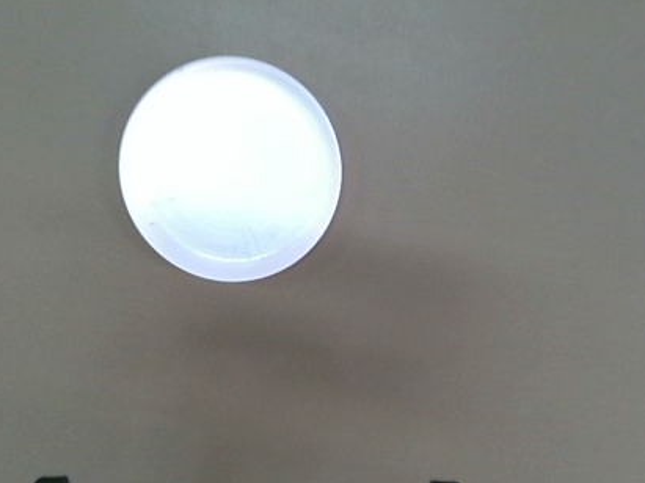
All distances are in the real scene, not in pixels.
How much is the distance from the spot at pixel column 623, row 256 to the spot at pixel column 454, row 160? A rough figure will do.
Just about 18 cm.
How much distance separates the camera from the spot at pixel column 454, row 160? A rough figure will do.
53 cm or so.
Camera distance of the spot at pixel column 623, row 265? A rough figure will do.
That's 55 cm.
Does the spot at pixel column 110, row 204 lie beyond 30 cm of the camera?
yes
